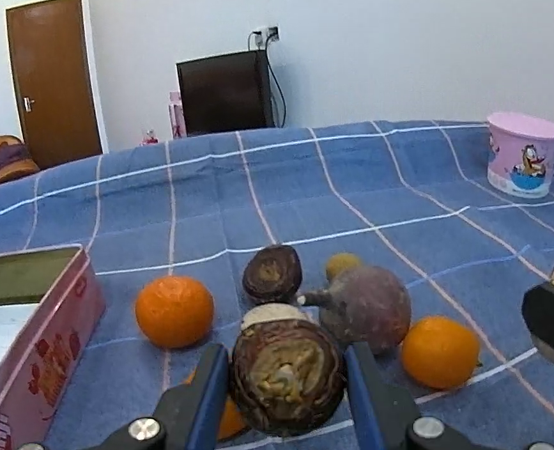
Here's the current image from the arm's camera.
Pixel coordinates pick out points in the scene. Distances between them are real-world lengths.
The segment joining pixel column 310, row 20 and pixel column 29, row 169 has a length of 2.60 meters.
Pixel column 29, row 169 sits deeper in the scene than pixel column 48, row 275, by 2.53 meters.
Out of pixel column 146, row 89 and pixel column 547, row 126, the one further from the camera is pixel column 146, row 89.
